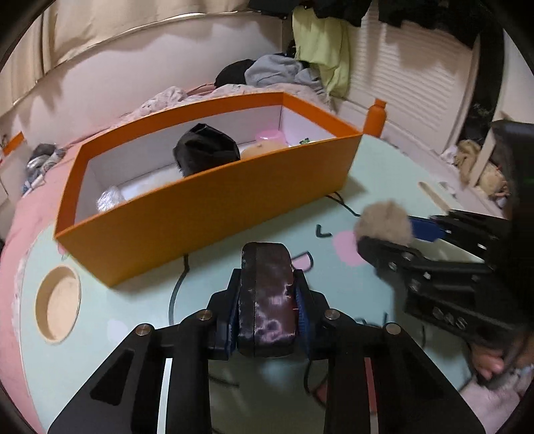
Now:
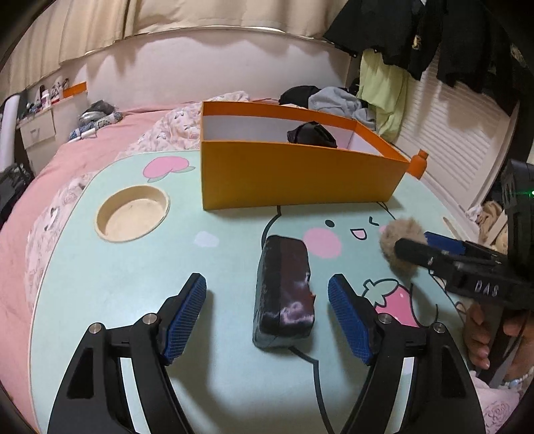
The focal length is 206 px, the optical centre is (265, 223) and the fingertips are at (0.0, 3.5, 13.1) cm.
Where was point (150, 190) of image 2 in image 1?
[65, 270]
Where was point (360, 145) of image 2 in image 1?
[295, 122]
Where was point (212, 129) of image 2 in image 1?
[94, 175]
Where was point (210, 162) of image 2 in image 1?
[79, 250]
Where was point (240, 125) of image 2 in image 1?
[128, 153]
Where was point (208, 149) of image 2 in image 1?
[68, 239]
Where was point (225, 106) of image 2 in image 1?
[103, 140]
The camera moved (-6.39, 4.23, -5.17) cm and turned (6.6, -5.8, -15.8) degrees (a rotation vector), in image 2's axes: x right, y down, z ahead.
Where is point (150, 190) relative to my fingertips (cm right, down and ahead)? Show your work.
In image 1: (65, 270)
Lens distortion: too large to triangulate
Depth by eye ≈ 18.6 cm
Right of the camera ≈ -11.9 cm
Down from the camera ≈ -3.4 cm
From the fingertips = (right, down, depth) - fingertips = (-11.9, -3.4, 18.6) - (0.0, 3.5, 13.1) = (-11.9, -6.9, 5.5) cm
Between the fingers? no
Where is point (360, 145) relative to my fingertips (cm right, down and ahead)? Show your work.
In image 1: (295, 122)
Lens distortion: too large to triangulate
Depth by eye ≈ 28.0 cm
Right of the camera ≈ 14.9 cm
Down from the camera ≈ -12.3 cm
From the fingertips = (right, down, depth) - fingertips = (14.9, -12.3, 28.0) - (0.0, 3.5, 13.1) = (14.9, -15.8, 14.9) cm
Between the fingers? no
